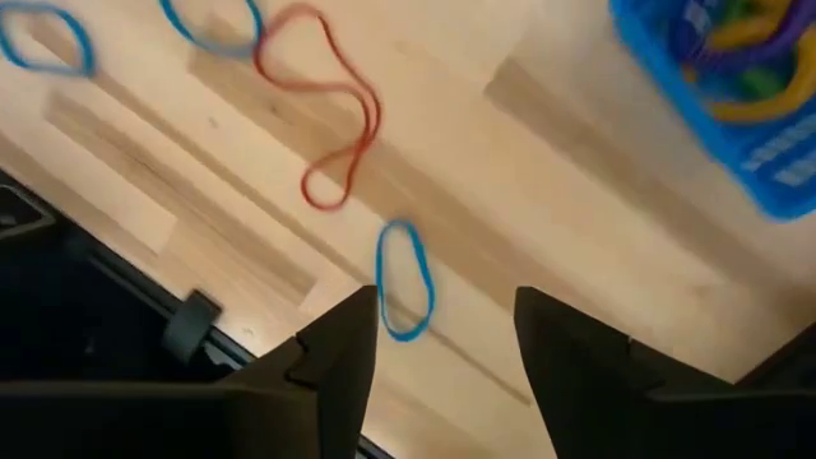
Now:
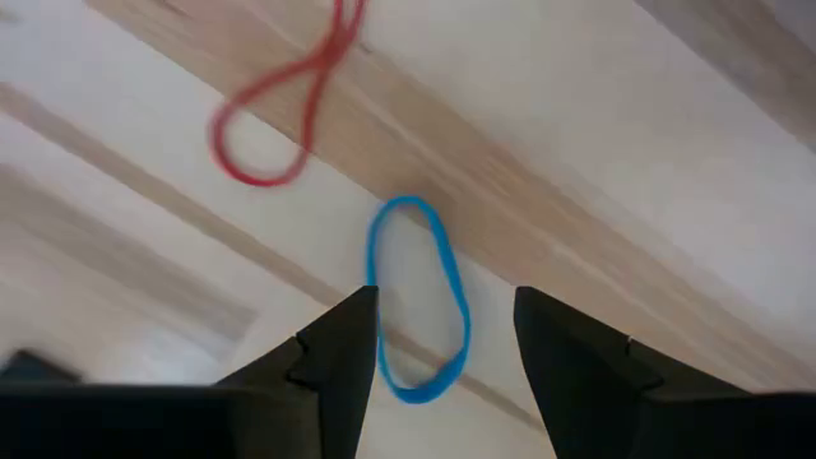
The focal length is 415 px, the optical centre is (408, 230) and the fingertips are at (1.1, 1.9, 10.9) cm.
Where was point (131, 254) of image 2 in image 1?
[258, 244]
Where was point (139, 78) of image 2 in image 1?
[268, 154]
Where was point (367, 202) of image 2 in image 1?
[378, 222]
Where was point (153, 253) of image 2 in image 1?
[269, 243]
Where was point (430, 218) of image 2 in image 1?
[411, 234]
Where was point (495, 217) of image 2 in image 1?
[447, 233]
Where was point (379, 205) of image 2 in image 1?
[384, 225]
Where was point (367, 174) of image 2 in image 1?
[378, 207]
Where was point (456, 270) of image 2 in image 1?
[425, 263]
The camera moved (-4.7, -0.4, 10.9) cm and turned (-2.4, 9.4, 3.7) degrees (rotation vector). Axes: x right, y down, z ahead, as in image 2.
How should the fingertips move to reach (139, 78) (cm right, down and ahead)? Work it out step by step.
Match in image 1: (268, 154)
Lens distortion: small
With the camera's turn undone = (268, 154) rotated by (2.4, -9.4, -3.7) degrees = (180, 142)
Shift in y = 142 - 78 = 64 px
Pixels from centre = 142 - 230 = -88 px
Depth = (focal length × move down - pixels from centre × move ahead) / shift = (415 × (-0.4) - (-88) × 10.9) / 64 = (-166 - (-959.2)) / 64 = 793.2 / 64 = 12.4 cm
Right of the camera = (x - centre x) × depth / focal length = (139 - 408) × 12.4 / 415 = -8.0 cm
Down from the camera = (y - centre y) × depth / focal length = (78 - 230) × 12.4 / 415 = -4.5 cm
Offset = (right, down, depth) - fingertips = (-8.0, -4.5, 12.4) - (1.1, 1.9, 10.9) = (-9.1, -6.4, 1.5) cm
Would the fingertips close on that exact spot? no
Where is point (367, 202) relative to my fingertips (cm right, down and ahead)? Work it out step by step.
Match in image 1: (378, 222)
Lens distortion: small
With the camera's turn undone = (378, 222) rotated by (2.4, -9.4, -3.7) degrees = (307, 208)
Shift in x = 307 - 367 = -60 px
Pixels from centre = 307 - 408 = -101 px
Depth = (focal length × move right - pixels from centre × move ahead) / shift = (415 × (-4.7) - (-101) × 10.9) / (-60) = (-1950.5 - (-1100.9)) / (-60) = -849.6 / (-60) = 14.2 cm
Right of the camera = (x - centre x) × depth / focal length = (367 - 408) × 14.2 / 415 = -1.4 cm
Down from the camera = (y - centre y) × depth / focal length = (202 - 230) × 14.2 / 415 = -1.0 cm
Offset = (right, down, depth) - fingertips = (-1.4, -1.0, 14.2) - (1.1, 1.9, 10.9) = (-2.5, -2.9, 3.3) cm
Would the fingertips close on that exact spot? no
